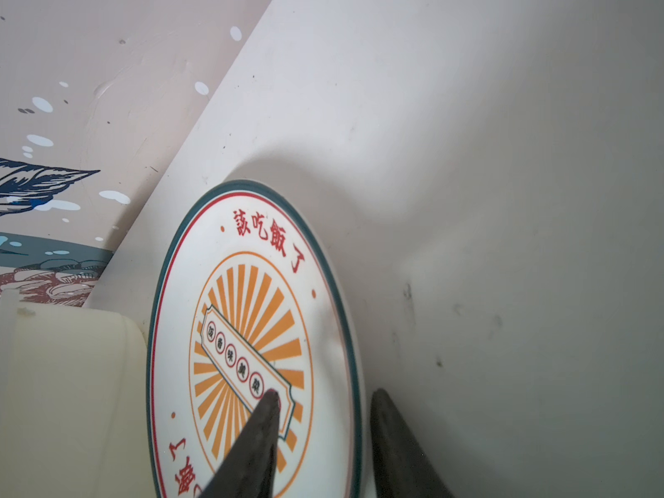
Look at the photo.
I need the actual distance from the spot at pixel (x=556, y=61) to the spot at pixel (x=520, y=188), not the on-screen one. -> 0.033 meters.
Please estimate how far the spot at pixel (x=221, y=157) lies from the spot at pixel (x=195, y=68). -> 0.078 meters.
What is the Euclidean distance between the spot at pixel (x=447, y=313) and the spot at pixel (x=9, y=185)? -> 0.388 meters.
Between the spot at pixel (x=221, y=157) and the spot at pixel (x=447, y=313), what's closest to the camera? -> The spot at pixel (x=447, y=313).
